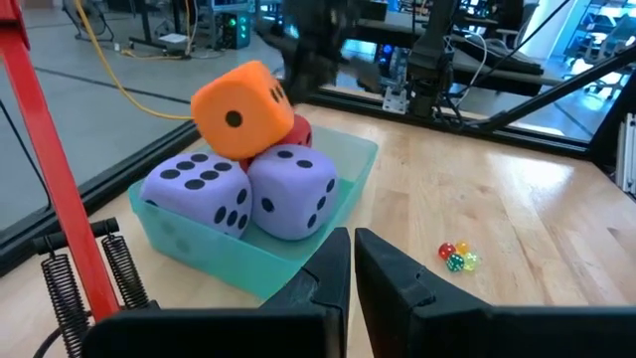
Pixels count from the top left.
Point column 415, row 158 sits 56.0 centimetres from the camera.
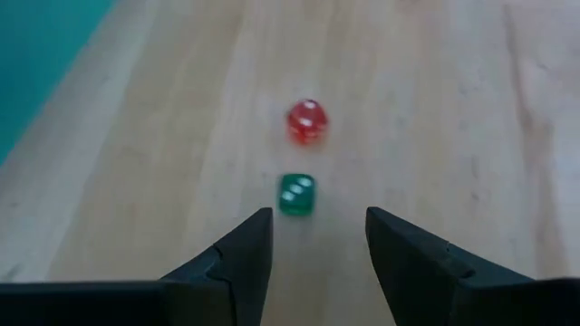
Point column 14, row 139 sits 12.2 centimetres from the camera.
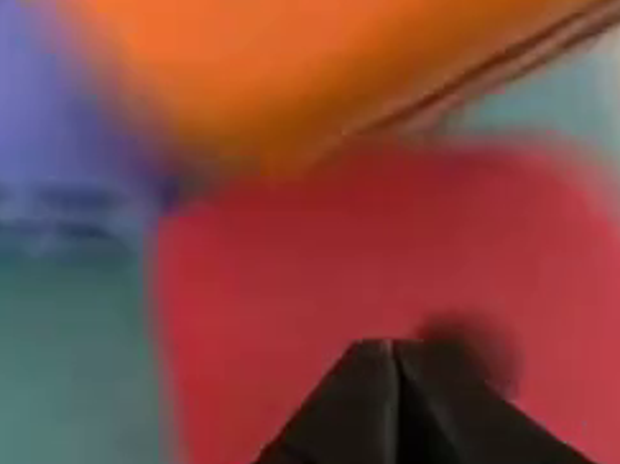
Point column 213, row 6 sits 9.2 centimetres from the camera.
